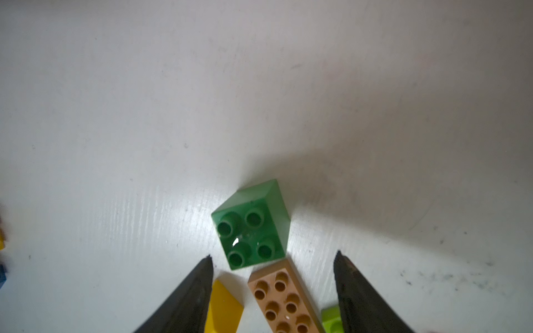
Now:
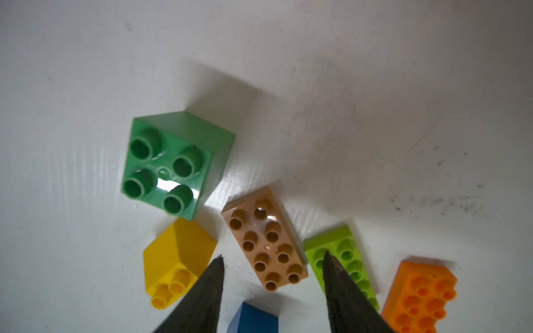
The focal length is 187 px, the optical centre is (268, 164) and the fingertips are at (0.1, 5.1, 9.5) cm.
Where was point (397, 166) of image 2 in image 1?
[401, 242]
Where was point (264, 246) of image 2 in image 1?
[285, 316]
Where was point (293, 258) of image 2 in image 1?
[312, 330]
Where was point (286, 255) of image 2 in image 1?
[304, 326]
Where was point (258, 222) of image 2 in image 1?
[278, 293]
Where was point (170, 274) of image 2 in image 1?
out of view
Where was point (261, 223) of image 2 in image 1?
[281, 294]
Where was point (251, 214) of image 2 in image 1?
[272, 286]
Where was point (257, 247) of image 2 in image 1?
[278, 316]
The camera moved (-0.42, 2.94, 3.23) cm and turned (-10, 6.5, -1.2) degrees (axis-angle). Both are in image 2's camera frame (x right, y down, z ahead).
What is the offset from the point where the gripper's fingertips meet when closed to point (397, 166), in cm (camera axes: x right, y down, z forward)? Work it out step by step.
Match in image 1: (401, 242)
Lens distortion: small, but non-square pixels can throw off triangulation
Estimated depth ~ 12.1 cm
Right of the camera = (x - centre x) * depth / focal length = (397 - 268) * 12.1 / 187 = 8.3 cm
Down from the camera = (y - centre y) * depth / focal length = (166 - 164) * 12.1 / 187 = 0.1 cm
From the fingertips = (right, down, depth) - fingertips = (8.3, 0.1, 12.1) - (0.1, 5.1, 9.5) = (8.2, -5.0, 2.6) cm
Would the fingertips close on that exact spot? no
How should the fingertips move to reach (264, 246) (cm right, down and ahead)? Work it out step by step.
Match in image 1: (285, 316)
Lens distortion: small, but non-square pixels can throw off triangulation
Estimated depth ~ 12.4 cm
Right of the camera ~ -0.3 cm
Down from the camera ~ 5.1 cm
From the fingertips = (right, down, depth) - fingertips = (-0.3, 5.1, 12.4) - (0.1, 5.1, 9.5) = (-0.4, 0.0, 2.9) cm
Would the fingertips close on that exact spot? no
